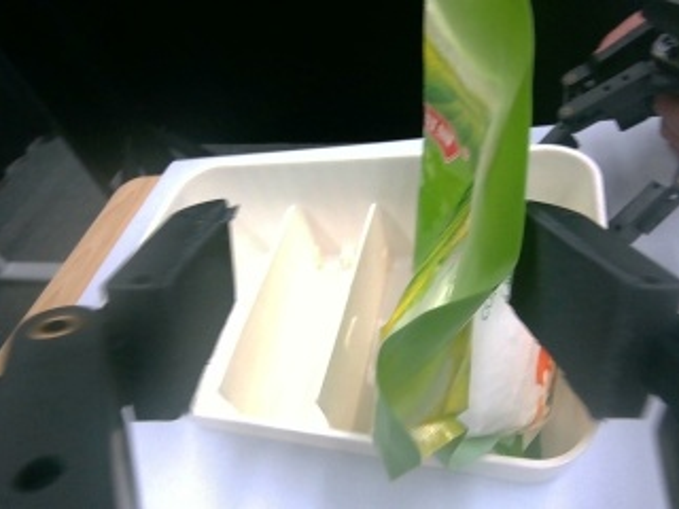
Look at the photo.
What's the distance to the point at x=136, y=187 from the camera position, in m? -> 0.516 m
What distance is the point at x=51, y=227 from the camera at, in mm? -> 1700 mm
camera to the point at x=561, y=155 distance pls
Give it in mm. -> 222 mm
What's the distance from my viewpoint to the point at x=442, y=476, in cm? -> 22.6 cm
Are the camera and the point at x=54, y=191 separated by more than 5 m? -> no
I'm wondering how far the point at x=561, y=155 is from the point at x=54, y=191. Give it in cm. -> 210.8 cm
